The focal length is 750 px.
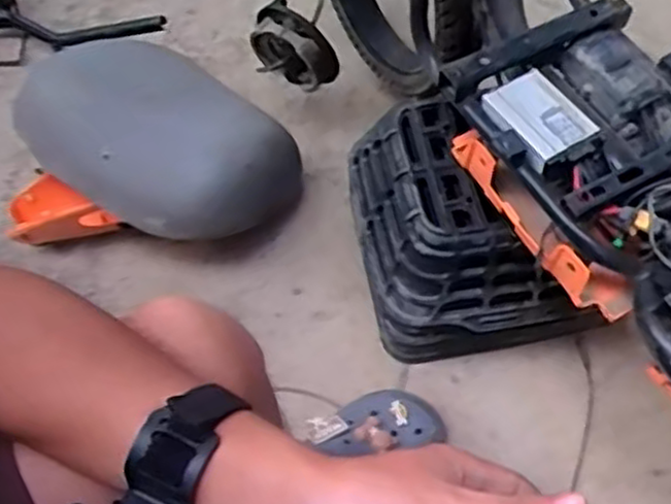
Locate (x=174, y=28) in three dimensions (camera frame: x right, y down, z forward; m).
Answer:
(-0.243, -0.339, 1.144)

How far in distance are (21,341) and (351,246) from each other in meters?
0.635

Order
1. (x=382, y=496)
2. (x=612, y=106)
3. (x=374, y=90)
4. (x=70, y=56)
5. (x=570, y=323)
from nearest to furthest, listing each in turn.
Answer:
(x=382, y=496)
(x=612, y=106)
(x=570, y=323)
(x=70, y=56)
(x=374, y=90)

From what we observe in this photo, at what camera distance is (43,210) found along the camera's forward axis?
897 millimetres

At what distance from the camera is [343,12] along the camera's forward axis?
3.572 ft

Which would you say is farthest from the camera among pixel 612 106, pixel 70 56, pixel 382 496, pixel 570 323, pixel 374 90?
pixel 374 90

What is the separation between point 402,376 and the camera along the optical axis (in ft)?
2.896

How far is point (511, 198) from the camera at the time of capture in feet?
2.451

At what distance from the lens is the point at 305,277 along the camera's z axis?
954 millimetres

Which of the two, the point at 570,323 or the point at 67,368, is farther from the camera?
the point at 570,323

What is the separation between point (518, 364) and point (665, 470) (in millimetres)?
197

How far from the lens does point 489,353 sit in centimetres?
90.7

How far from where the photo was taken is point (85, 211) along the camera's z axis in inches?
35.11

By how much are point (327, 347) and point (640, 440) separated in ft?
1.236

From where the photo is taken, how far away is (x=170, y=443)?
1.121ft

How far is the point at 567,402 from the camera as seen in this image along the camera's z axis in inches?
34.15

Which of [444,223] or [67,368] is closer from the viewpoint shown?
[67,368]

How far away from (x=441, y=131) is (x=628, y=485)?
44.4cm

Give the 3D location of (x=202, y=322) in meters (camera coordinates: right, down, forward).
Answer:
(-0.079, 0.042, 0.448)

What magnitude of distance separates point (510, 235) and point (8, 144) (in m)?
0.695

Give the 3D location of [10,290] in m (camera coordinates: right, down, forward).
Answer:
(-0.159, 0.019, 0.371)

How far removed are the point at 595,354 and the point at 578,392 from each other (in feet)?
0.173
